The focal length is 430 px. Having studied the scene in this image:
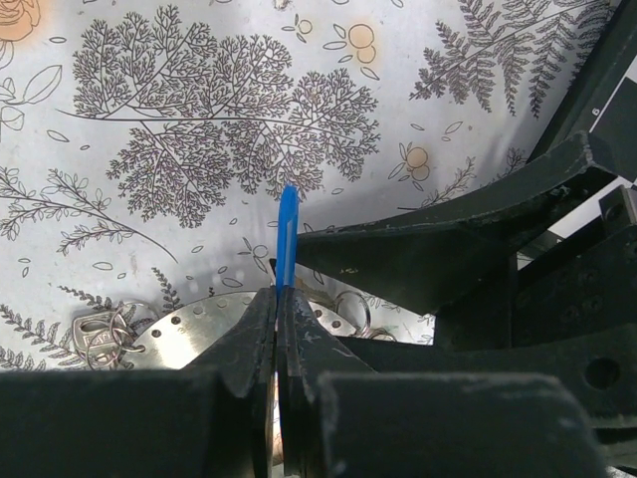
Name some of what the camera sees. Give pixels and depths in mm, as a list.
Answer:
- silver key (100, 334): 199 mm
- blue plastic tag (288, 231): 148 mm

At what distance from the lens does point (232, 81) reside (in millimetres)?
179

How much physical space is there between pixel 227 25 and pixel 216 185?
0.066 metres

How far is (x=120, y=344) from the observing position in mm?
203

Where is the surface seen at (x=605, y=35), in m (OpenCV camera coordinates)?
(0.124, -0.088, 0.193)

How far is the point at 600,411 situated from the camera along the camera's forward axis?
0.298 feet

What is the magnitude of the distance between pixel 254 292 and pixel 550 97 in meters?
0.170

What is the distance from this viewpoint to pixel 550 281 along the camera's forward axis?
0.475 ft

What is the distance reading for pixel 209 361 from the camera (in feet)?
0.261

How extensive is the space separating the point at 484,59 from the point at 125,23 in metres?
0.155

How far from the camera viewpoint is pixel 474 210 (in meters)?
0.157

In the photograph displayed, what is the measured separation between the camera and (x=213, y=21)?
0.171m

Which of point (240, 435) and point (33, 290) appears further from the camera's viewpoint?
point (33, 290)

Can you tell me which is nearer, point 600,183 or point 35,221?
point 600,183

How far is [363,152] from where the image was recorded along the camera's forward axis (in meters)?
0.200

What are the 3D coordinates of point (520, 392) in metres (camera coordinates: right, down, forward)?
(0.015, 0.012, 0.034)

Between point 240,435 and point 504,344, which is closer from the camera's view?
point 240,435

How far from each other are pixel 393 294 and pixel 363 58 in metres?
0.105
